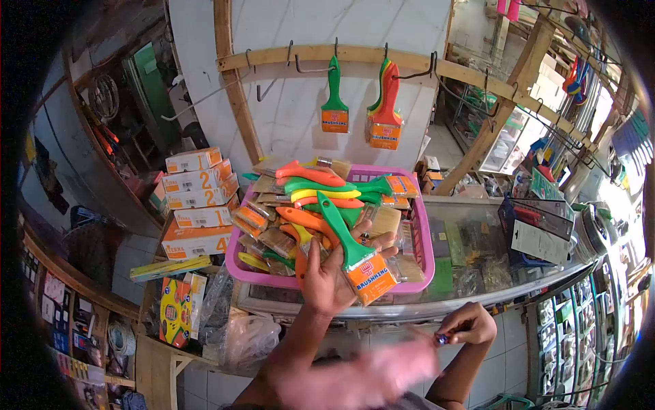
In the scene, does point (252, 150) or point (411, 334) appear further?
point (252, 150)

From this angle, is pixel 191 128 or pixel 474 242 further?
pixel 474 242

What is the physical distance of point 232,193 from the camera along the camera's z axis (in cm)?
60.0

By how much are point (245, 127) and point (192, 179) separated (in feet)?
0.734

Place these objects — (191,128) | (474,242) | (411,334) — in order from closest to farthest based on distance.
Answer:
(411,334) → (191,128) → (474,242)

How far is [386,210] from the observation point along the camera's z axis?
407 millimetres

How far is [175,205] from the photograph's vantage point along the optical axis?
1.729 feet

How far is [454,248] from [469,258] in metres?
0.080

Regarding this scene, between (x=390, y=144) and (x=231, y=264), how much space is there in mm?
412

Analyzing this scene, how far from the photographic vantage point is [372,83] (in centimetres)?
44.0

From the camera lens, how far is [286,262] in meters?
0.373

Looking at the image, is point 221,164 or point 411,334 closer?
point 411,334

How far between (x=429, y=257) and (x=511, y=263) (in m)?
0.417

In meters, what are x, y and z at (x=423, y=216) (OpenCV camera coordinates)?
(0.183, 0.015, 0.430)

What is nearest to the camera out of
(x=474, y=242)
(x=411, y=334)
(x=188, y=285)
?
(x=411, y=334)

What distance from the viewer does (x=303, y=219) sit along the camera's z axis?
389 millimetres

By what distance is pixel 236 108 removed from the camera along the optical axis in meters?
0.466

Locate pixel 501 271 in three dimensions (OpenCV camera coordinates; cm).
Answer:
(66.6, 25.3, 63.9)

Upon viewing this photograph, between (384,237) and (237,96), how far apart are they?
0.491 m

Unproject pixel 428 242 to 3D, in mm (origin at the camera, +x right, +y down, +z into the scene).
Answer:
(181, 66, 396)

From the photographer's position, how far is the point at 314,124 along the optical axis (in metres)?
0.546

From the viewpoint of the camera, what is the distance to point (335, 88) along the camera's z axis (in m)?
0.382

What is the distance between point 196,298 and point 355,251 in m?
0.513
